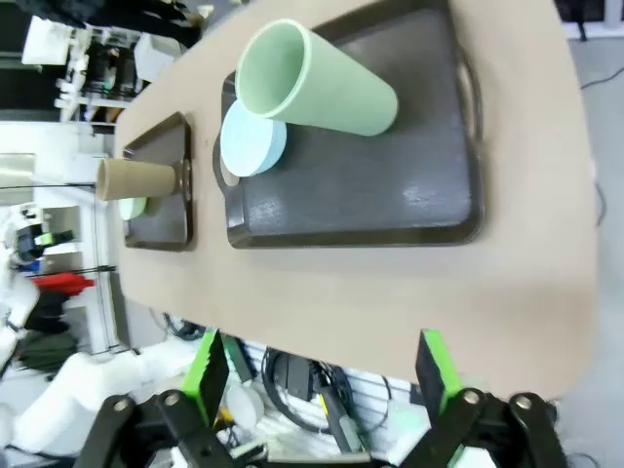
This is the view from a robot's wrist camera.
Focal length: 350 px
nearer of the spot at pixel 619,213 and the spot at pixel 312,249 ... the spot at pixel 312,249
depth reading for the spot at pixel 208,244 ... 63.3 centimetres
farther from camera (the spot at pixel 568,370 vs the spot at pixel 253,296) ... the spot at pixel 253,296
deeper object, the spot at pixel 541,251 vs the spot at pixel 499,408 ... the spot at pixel 541,251
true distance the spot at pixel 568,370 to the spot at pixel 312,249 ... 34.0 centimetres
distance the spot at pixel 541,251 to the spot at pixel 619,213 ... 89.5 centimetres
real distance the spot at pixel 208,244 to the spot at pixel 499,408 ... 60.1 centimetres
